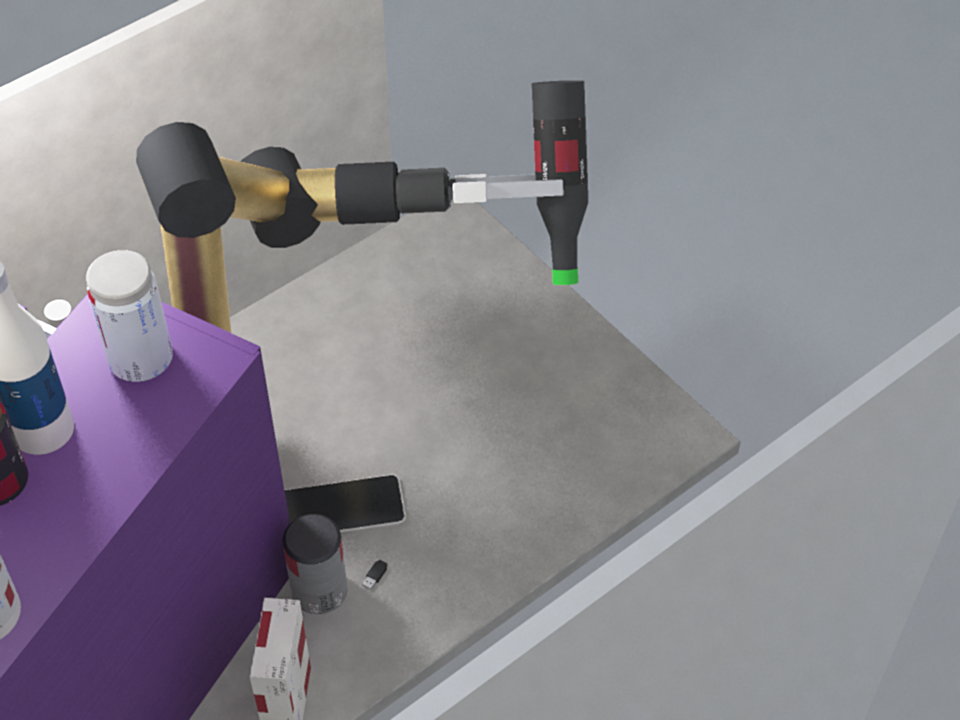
<question>Any idea how far the box at pixel column 280, row 662 is from the phone at pixel column 352, row 503 in m? Number only.</question>
<answer>0.33</answer>
<question>How far would I have to move to get from pixel column 595, row 235 to the jar at pixel column 129, row 315 in a straight line in m? Number only.</question>
<answer>1.81</answer>
<question>Tell me how far into the scene the jar at pixel column 129, row 315 sits, measured from the camera. Use m. Number only.</question>
<answer>1.53</answer>
<question>Looking at this photo, is pixel column 869, row 155 or the box at pixel column 280, row 662 farther from where the picture was taken?</question>
<answer>pixel column 869, row 155</answer>
<question>How far away does the phone at pixel column 352, row 503 sit from the point where this was shot in m? Number only.</question>
<answer>2.02</answer>
<question>Let me know the depth of pixel column 351, row 64. Use m. Number only.</question>
<answer>2.32</answer>
<question>Camera distance of pixel column 570, row 238 in m? Number only.</question>
<answer>1.90</answer>
<question>Is the separation between the USB stick at pixel column 375, row 574 and the camera under 0.9 m?</question>
<answer>no</answer>
